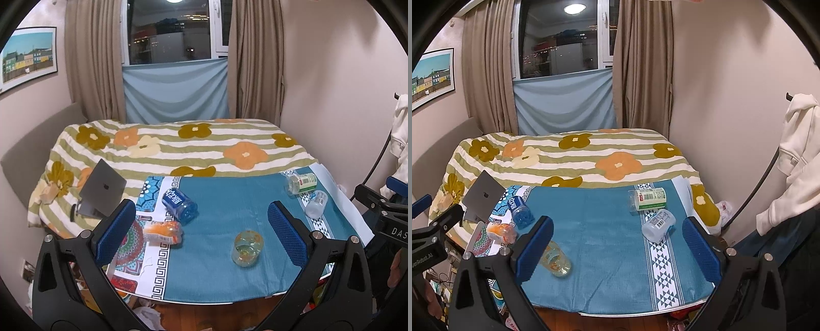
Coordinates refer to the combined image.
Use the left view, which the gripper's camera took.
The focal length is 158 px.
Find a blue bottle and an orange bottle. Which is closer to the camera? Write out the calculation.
Blue bottle: pixel (180, 206), depth ≈ 36.8 cm
Orange bottle: pixel (163, 231), depth ≈ 31.0 cm
Comparison: 31.0 < 36.8
Closer: orange bottle
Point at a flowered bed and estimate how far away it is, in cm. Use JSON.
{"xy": [178, 150], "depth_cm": 100.2}
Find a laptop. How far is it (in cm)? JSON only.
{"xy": [101, 191], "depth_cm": 60.1}
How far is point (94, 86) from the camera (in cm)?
110.9
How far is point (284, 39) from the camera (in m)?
1.03
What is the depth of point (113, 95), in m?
1.26
